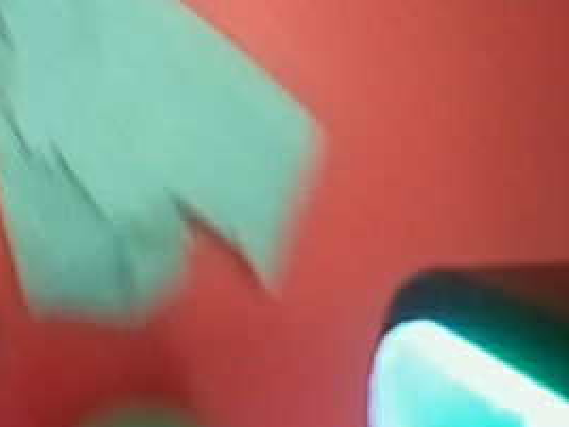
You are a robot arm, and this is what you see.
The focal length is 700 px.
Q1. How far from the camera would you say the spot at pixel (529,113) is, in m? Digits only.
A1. 0.194

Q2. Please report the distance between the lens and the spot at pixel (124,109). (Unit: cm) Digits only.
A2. 15.3

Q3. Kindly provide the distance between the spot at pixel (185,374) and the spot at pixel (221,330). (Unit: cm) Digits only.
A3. 1.4

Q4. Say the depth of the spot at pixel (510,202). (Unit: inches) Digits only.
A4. 7.6

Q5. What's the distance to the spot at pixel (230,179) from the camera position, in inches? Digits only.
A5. 6.3

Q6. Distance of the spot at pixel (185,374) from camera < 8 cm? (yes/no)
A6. no

